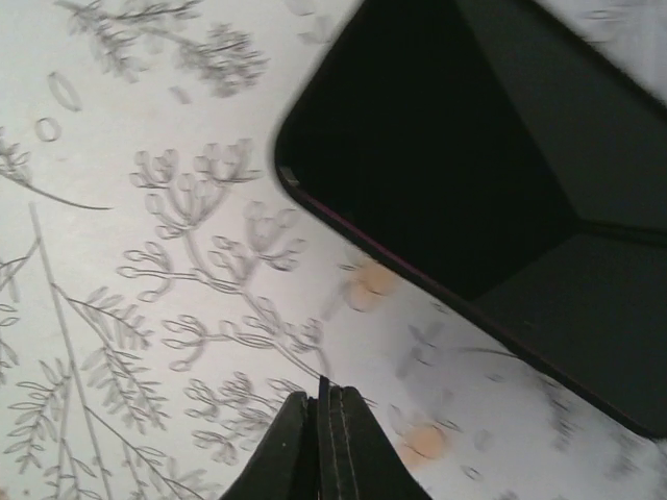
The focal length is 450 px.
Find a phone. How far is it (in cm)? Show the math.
Location: (483, 153)
Edge pixels: (462, 312), (630, 79)
Size in pixels = √((630 − 462)² + (312 − 79)²) = 287 px
Physical size ≈ 7.8 cm
Distance from the camera = focal length × physical size / size in pixels = 450 × 7.8 / 287 = 12.2 cm
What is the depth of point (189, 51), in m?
0.120
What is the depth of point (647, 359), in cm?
13.5
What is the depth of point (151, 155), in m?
0.125
